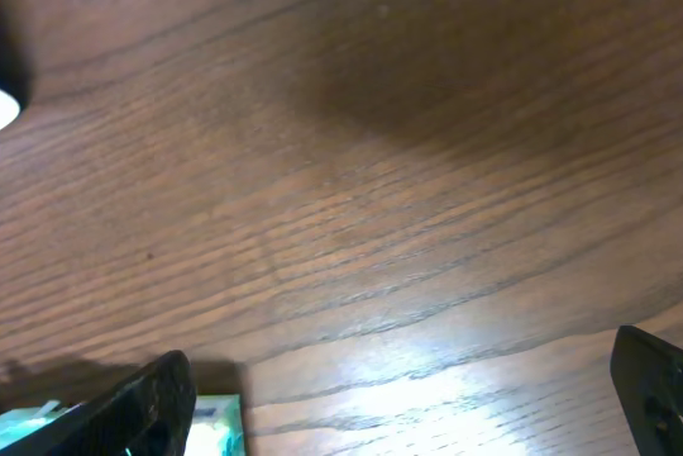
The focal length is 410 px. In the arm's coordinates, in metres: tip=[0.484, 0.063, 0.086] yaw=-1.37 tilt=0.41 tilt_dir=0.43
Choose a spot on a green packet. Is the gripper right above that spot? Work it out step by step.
Green packet: at (214, 435)
Where the gripper would land: (409, 296)
Error right in the image ≈ -0.085 m
Error up in the image ≈ -0.060 m
Image right, in the arm's axes = (cos(yaw), sin(yaw)) = (cos(-1.37), sin(-1.37)) = (0.199, -0.980)
Image up, in the arm's axes = (-sin(yaw), cos(yaw)) = (0.980, 0.199)
Move = error right × image right + error up × image up = -0.085 × (0.199, -0.980) + (-0.060) × (0.980, 0.199) = (-0.076, 0.071) m
Target = tip + move = (0.484, 0.063) + (-0.076, 0.071) = (0.408, 0.134) m
Distance to move = √((-0.076)² + 0.071²) = 0.104 m
Lined up (within 0.02 m)? 0.104 ≥ 0.02, so no
